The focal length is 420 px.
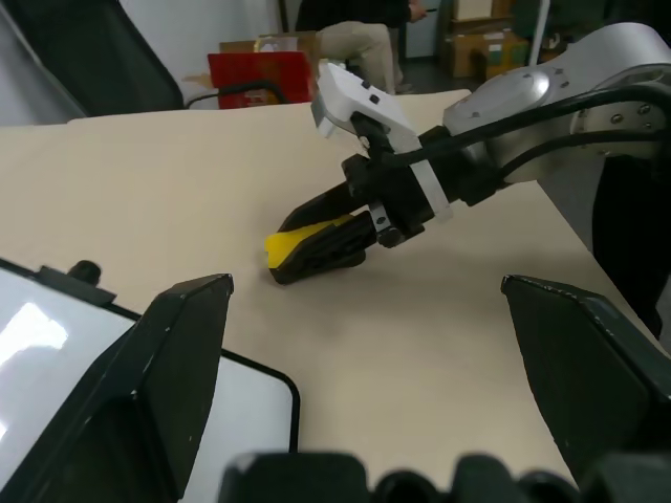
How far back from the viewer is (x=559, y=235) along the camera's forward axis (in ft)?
1.108

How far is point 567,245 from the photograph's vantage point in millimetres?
328

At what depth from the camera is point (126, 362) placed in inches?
2.45

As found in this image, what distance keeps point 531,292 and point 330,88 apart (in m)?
0.170

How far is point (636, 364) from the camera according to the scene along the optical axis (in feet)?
0.202

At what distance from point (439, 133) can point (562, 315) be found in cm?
19.7

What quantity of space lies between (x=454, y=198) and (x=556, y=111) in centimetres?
7.6

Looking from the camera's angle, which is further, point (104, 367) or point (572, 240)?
point (572, 240)

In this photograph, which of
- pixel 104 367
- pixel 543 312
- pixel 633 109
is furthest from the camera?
pixel 633 109

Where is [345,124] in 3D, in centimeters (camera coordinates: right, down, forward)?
(0.6, -7.0, 22.5)

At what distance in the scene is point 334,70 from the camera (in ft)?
0.755

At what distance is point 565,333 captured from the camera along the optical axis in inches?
3.00

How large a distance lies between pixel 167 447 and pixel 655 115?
257 mm

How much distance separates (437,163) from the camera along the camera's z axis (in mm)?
248

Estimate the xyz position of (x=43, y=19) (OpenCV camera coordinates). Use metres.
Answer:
(-0.612, -0.492, 0.859)

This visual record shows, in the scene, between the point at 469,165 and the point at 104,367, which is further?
the point at 469,165

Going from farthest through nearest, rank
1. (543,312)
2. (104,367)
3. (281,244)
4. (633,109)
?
(281,244)
(633,109)
(543,312)
(104,367)

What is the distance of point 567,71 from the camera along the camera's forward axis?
228mm

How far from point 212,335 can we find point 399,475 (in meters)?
0.048

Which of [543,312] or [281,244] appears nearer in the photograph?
[543,312]

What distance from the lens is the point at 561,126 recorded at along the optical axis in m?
0.228

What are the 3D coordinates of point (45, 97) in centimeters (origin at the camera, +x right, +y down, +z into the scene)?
(-67.8, -36.4, 95.8)
